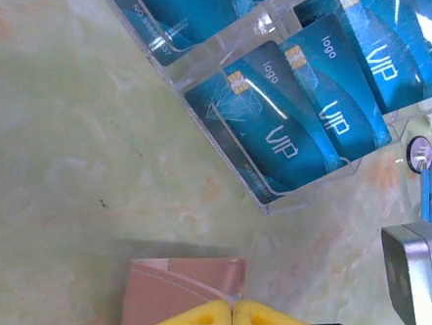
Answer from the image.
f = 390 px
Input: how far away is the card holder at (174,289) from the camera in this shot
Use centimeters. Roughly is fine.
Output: Its depth is about 16 cm.
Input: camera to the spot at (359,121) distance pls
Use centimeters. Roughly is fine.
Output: Estimated at 22 cm.
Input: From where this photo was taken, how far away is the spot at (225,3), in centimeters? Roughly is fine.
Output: About 18 cm from the camera.
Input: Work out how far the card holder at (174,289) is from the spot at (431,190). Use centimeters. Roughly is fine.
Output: It's about 43 cm.
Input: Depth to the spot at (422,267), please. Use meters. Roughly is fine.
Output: I'd estimate 0.15 m.
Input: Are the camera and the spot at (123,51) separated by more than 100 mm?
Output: Yes
